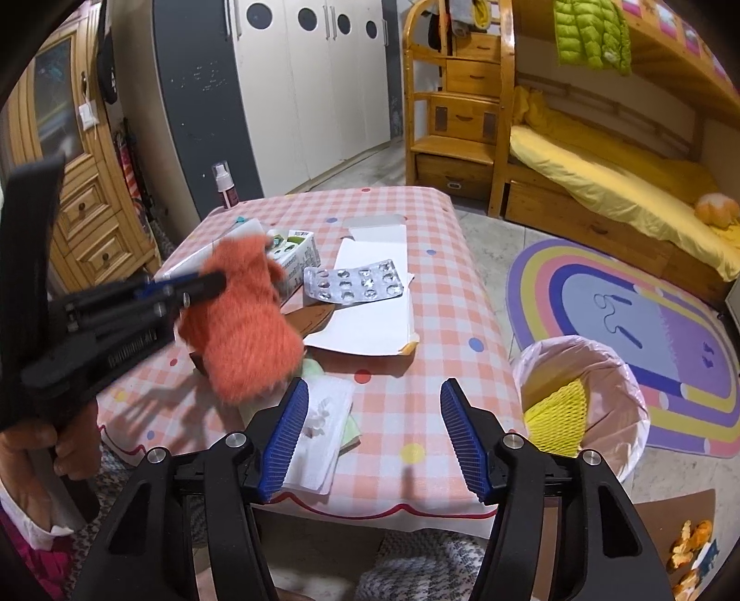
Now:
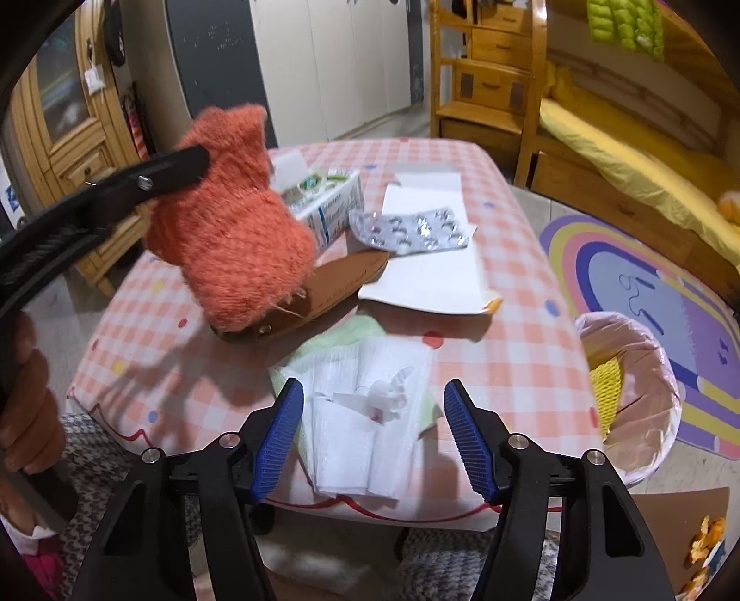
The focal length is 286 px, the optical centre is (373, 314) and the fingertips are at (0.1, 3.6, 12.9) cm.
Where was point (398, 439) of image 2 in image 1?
[323, 450]
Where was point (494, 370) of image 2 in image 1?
[411, 400]
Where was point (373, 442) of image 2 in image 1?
[305, 451]
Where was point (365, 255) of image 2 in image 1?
[313, 308]
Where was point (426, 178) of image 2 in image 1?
[375, 231]
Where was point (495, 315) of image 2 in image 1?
[416, 354]
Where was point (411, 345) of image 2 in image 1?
[341, 381]
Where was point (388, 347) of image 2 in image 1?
[321, 383]
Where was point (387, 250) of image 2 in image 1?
[332, 303]
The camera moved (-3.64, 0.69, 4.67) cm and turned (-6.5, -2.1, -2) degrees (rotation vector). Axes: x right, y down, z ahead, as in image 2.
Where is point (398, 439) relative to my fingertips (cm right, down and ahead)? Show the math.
In image 1: (323, 450)
Lens distortion: too large to triangulate
Estimated depth ~ 11.2 cm
Right of the camera ~ 1.1 cm
Down from the camera ~ 5.3 cm
From the fingertips = (right, down, depth) - fingertips = (1.1, 5.3, 11.2) - (0.1, 3.6, 12.9) = (1.0, 1.7, -1.7) cm
If I closed now, would that point be between the fingertips? maybe
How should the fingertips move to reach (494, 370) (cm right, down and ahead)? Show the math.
In image 1: (411, 400)
Lens distortion: too large to triangulate
Estimated depth ~ 15.0 cm
Right of the camera ~ 6.9 cm
Down from the camera ~ 3.2 cm
From the fingertips = (right, down, depth) - fingertips = (6.9, 3.2, 15.0) - (0.1, 3.6, 12.9) = (6.8, -0.4, 2.1) cm
If I closed now, would that point be between the fingertips? no
